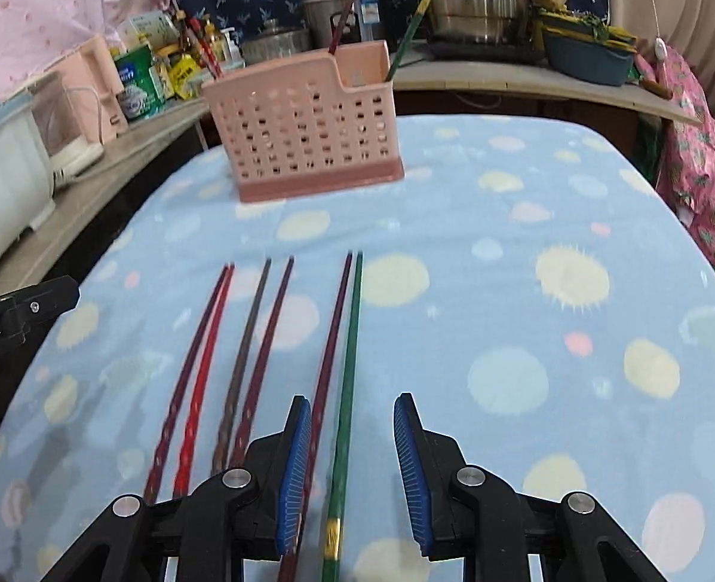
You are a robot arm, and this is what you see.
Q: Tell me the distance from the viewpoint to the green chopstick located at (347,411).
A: About 20 cm
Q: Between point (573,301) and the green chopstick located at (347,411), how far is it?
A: About 17 cm
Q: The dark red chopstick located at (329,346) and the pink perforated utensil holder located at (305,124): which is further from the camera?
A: The pink perforated utensil holder
